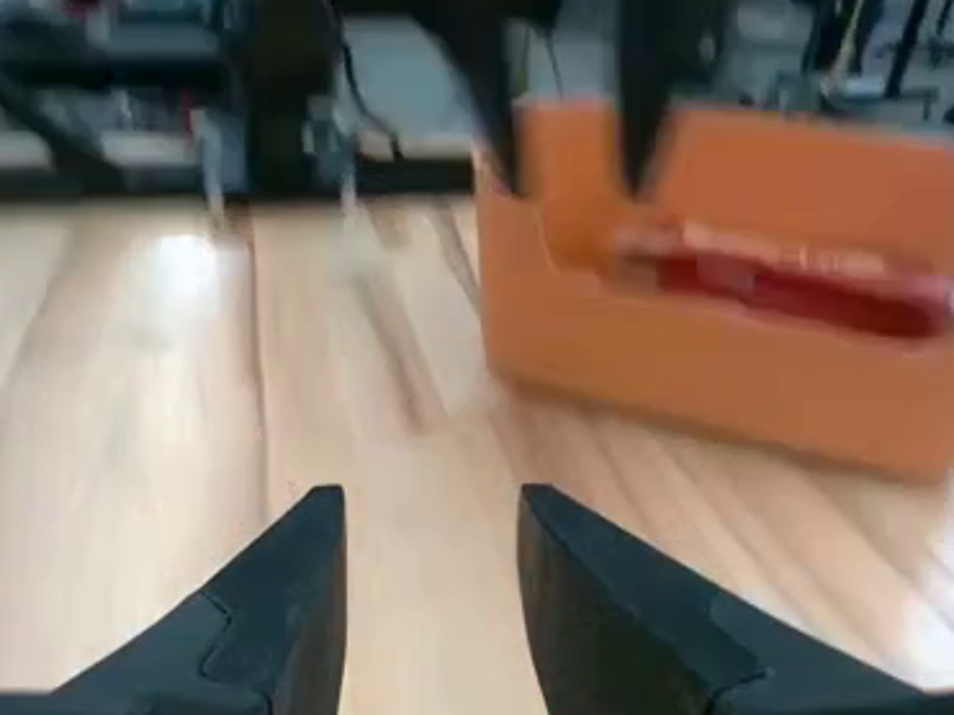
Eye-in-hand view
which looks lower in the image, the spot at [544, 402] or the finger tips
the finger tips

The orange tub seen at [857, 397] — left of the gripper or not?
no

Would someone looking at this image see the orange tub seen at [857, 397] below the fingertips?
no

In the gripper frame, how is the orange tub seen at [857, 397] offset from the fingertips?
right 0.210 meters, down 0.085 meters, forward 0.247 meters

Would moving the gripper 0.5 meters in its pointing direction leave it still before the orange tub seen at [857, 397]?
no

